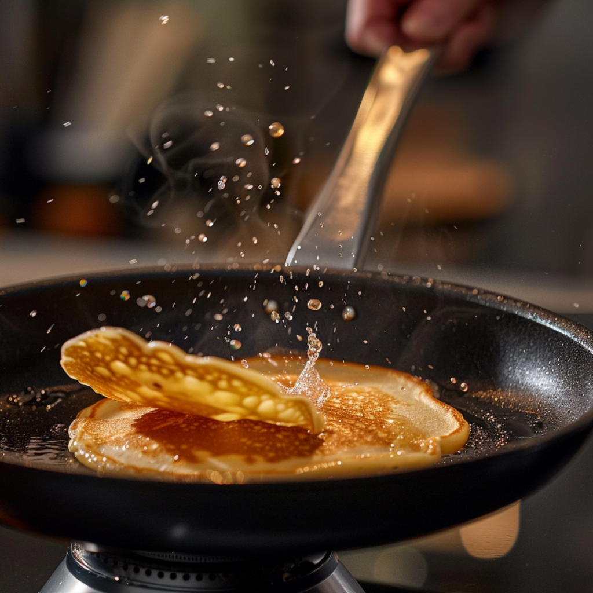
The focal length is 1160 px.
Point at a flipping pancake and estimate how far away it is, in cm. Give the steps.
Pixel: (271, 444)
Opposite edges: (70, 435), (464, 420)
Apparent size = √((464 - 70)² + (435 - 420)²) = 394 px
True size ≈ 15.5 cm
Distance = focal length · true size / apparent size = 1160 · 15.5 / 394 = 45.6 cm
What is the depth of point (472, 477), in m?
0.378
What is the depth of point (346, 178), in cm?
59.8
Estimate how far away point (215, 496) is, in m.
0.361
